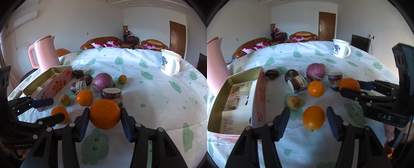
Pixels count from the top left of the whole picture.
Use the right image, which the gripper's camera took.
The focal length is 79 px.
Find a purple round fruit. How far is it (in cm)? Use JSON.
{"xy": [315, 71], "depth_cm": 19.1}
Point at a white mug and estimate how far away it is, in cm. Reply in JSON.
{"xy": [341, 48], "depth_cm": 35.4}
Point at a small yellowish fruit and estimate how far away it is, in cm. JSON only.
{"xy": [294, 102], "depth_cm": 13.9}
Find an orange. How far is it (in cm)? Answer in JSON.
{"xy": [313, 117], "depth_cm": 9.9}
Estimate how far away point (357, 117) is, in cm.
13.1
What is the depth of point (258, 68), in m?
0.20
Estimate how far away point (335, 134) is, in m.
0.06
